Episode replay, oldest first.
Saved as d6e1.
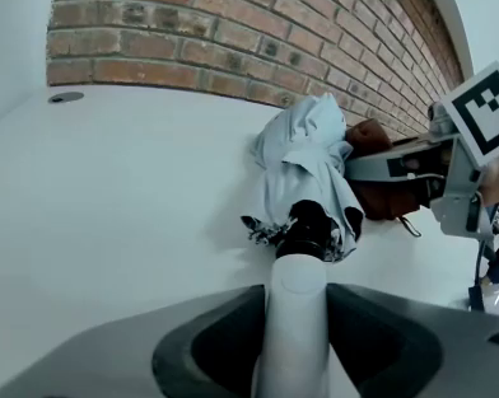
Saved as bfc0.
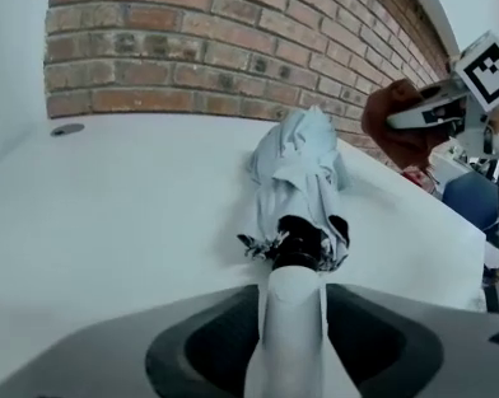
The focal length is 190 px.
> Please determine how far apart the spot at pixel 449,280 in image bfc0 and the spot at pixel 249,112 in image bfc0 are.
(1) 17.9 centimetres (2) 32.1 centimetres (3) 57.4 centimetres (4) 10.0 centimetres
3
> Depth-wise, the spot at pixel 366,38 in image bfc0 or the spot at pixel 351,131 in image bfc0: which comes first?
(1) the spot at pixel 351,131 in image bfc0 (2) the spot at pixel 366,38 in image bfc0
2
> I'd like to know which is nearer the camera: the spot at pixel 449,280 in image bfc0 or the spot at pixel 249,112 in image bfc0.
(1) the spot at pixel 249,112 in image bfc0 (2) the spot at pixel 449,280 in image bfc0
2
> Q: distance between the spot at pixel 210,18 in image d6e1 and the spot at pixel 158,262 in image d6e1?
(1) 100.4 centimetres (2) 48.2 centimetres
2
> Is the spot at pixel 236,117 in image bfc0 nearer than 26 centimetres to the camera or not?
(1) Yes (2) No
2
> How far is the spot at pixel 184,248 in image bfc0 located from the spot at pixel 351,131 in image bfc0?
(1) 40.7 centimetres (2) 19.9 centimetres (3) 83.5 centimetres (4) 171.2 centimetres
3
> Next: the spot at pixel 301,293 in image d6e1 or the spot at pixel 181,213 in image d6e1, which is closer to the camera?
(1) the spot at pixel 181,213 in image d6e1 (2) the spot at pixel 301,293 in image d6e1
2
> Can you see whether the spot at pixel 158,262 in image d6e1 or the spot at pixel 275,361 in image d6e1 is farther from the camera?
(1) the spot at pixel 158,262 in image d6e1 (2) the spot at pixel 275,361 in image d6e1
1
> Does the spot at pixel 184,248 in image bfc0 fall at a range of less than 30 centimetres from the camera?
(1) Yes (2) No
1
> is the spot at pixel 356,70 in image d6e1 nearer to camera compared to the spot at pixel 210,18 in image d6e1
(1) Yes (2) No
2
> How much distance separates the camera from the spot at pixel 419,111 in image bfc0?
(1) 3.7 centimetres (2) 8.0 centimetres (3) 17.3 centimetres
3
